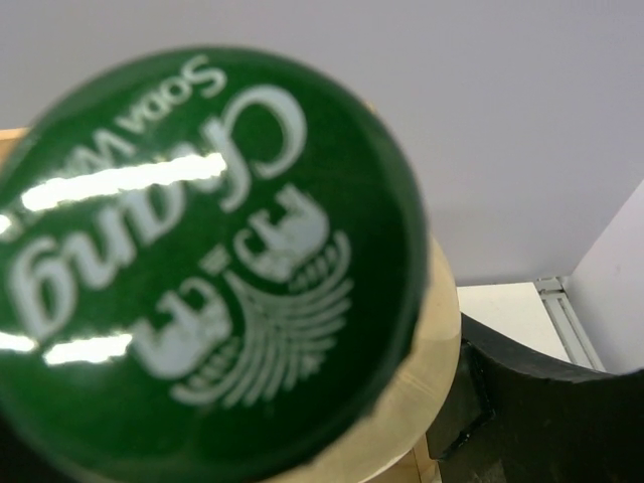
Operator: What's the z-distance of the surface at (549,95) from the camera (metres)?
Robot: 0.434
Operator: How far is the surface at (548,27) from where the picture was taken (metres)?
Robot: 0.378
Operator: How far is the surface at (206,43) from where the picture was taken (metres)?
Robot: 0.370
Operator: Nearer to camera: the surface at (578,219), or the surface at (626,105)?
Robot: surface at (626,105)
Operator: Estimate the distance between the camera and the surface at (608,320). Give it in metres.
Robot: 0.639
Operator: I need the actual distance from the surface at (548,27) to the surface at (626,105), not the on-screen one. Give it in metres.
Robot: 0.158
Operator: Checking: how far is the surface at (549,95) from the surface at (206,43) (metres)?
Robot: 0.365
